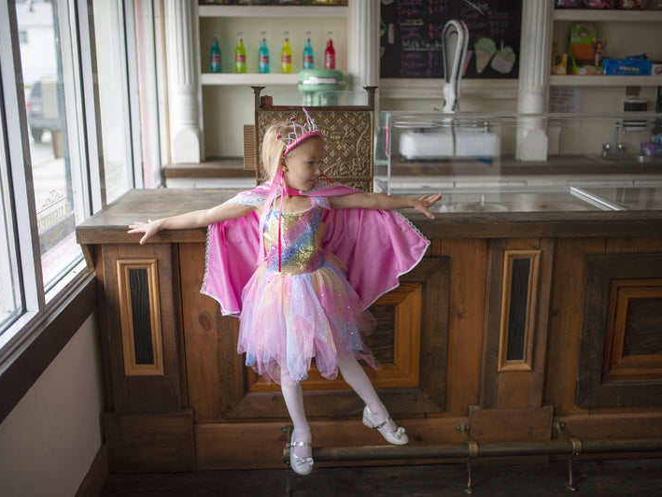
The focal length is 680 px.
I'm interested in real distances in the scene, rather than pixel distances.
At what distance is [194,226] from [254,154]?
393 mm

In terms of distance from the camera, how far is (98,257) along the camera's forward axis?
2.08 m

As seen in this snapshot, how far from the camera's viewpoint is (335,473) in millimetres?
2239

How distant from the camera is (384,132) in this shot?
2406mm

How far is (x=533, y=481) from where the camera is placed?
2.20 metres

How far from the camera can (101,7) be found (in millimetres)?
2833

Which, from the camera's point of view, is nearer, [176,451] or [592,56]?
[176,451]

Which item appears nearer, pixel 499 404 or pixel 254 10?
pixel 499 404

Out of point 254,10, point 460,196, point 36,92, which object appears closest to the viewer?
point 36,92

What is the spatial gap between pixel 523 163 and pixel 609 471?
1155mm

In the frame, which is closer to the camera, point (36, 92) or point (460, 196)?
point (36, 92)

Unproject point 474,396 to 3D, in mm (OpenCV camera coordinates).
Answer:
(480, 493, 2254)

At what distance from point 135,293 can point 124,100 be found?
4.57ft

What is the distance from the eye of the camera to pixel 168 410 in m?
2.19

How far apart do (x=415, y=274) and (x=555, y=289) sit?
0.46m

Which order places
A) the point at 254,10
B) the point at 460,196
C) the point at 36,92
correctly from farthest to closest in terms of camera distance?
the point at 254,10, the point at 460,196, the point at 36,92

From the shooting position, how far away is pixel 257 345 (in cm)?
187

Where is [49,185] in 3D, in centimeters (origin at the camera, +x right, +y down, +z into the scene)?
(-85, -19, 209)

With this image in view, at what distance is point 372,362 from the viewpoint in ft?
6.67

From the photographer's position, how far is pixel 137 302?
6.89 ft

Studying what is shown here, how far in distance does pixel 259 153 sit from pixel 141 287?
0.56 meters

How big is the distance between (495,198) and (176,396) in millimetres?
1296

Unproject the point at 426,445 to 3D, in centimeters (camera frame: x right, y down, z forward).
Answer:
(30, 61, 211)
